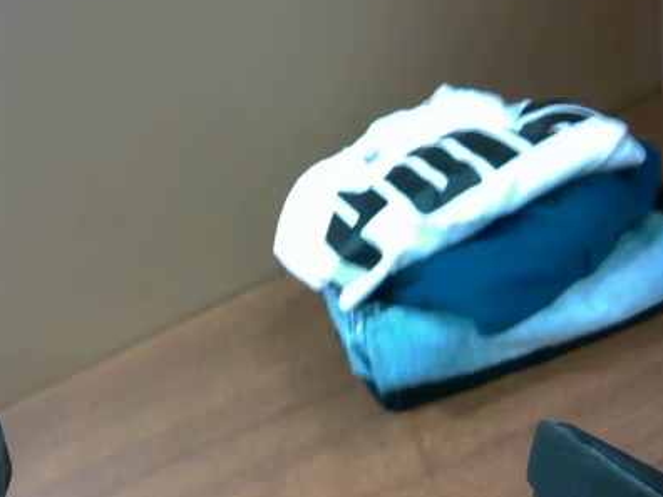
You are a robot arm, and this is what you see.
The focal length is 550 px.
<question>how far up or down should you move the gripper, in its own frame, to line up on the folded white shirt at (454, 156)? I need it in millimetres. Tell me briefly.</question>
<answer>Go 26 mm down.</answer>
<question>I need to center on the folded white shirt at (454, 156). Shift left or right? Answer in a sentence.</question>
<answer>To line up with the folded white shirt at (454, 156), the gripper must shift right.</answer>
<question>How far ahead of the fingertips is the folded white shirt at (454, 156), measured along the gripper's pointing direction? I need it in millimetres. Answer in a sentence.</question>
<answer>The gripper's remaining advance to be level with the folded white shirt at (454, 156) is 286 mm.</answer>
